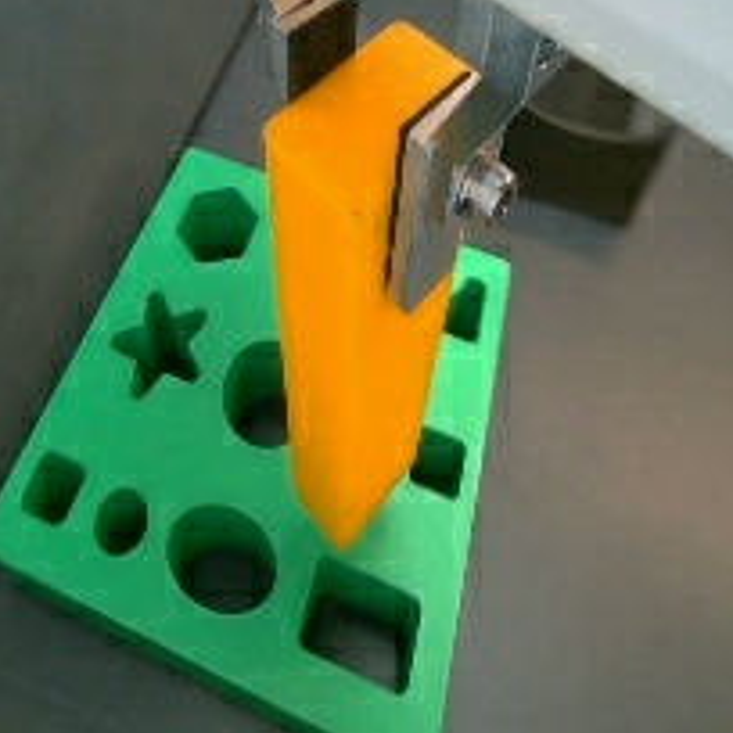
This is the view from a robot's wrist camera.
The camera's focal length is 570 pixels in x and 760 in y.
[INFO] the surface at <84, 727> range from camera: 283 mm.
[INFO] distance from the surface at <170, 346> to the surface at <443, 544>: 196 mm.
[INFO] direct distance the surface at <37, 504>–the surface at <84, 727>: 89 mm.
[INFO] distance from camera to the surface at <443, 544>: 290 mm.
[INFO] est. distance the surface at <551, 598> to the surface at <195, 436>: 214 mm.
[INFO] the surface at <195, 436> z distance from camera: 299 mm.
